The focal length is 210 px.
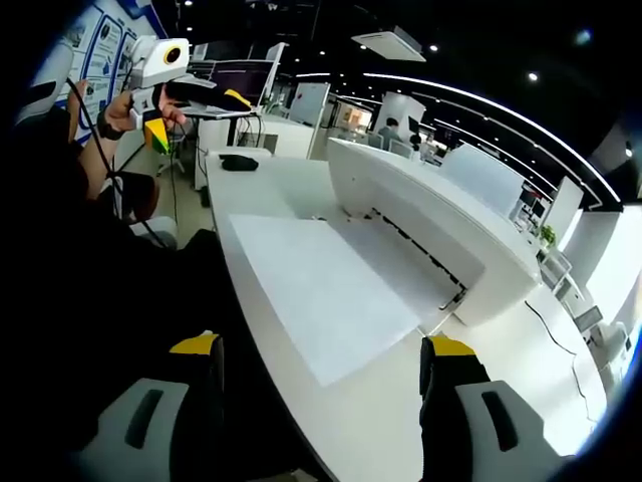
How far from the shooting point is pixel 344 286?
0.22 m

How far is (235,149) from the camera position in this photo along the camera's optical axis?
0.66 metres

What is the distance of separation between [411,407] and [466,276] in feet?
0.71

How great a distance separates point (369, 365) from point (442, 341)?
11.5cm

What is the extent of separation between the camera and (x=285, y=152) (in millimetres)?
2062

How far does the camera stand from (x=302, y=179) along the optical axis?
1.815ft

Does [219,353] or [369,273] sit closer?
[219,353]

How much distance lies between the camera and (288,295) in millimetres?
188

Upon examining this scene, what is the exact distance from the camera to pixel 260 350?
168 mm

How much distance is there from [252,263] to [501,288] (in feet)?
0.92

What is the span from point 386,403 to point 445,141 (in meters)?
4.04

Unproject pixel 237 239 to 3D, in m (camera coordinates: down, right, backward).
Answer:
(-0.005, -0.120, -0.284)

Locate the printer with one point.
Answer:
[430,226]

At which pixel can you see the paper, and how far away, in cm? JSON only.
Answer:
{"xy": [321, 291], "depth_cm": 20.5}

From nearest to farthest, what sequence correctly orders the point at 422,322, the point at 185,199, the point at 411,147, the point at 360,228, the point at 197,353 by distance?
1. the point at 197,353
2. the point at 422,322
3. the point at 360,228
4. the point at 185,199
5. the point at 411,147

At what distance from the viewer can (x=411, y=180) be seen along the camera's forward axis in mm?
250

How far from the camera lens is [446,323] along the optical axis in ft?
0.83

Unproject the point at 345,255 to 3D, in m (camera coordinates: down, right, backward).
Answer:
(0.016, 0.030, -0.270)

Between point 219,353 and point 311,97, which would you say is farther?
point 311,97
